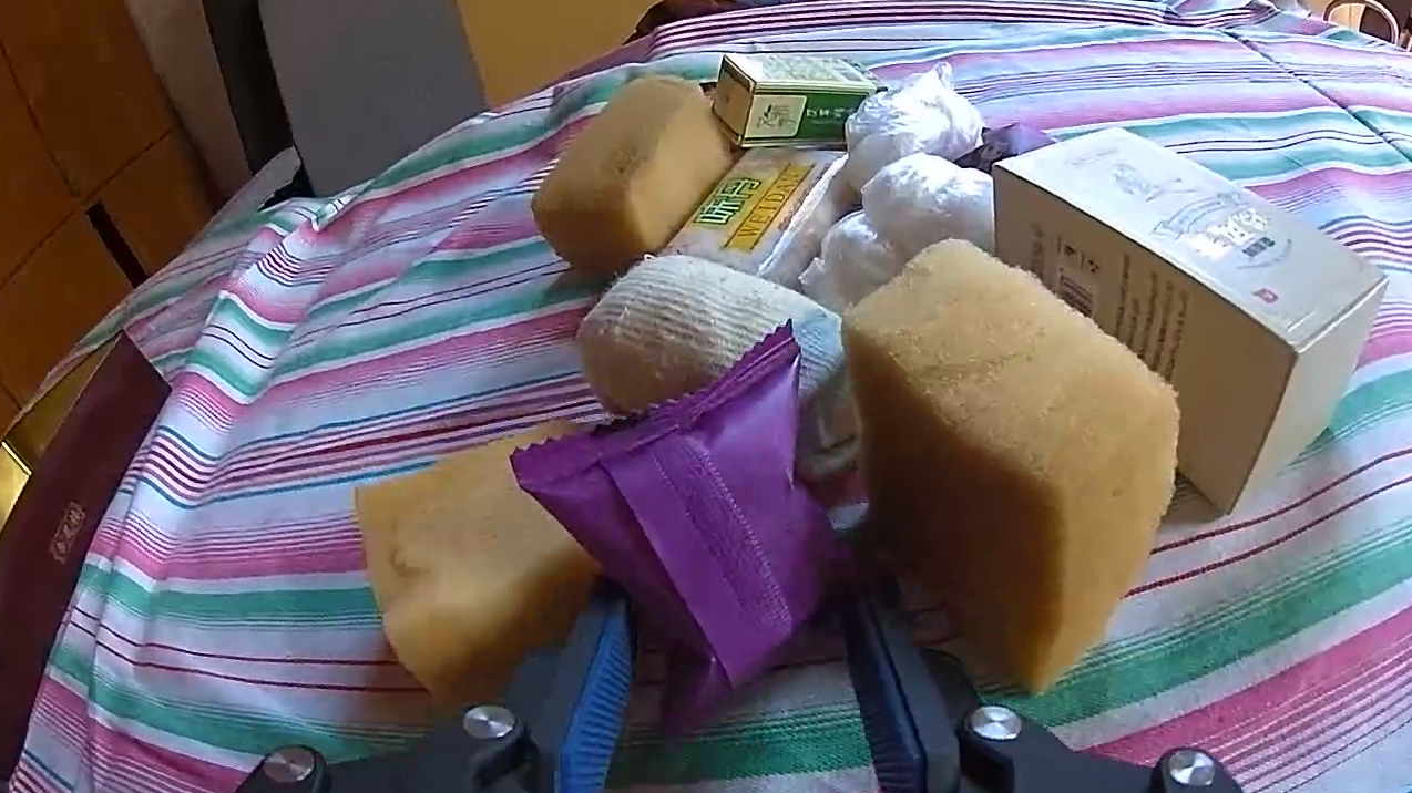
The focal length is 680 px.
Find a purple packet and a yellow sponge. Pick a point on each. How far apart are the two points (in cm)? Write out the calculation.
Purple packet: at (688, 504), depth: about 10.6 cm
Yellow sponge: at (1015, 439), depth: about 9.4 cm
Offset across the image: about 5.0 cm
Depth offset = 10.6 - 9.4 = 1.2 cm
Straight-line distance = sqrt(offset across the image^2 + depth offset^2) = sqrt(5.0^2 + 1.2^2) = 5.1 cm
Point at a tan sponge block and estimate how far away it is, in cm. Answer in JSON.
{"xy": [479, 578], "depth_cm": 12.5}
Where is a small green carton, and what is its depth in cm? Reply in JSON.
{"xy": [775, 99], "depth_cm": 25.1}
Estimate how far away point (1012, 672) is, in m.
0.116
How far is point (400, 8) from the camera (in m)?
0.787
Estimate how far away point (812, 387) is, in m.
0.137
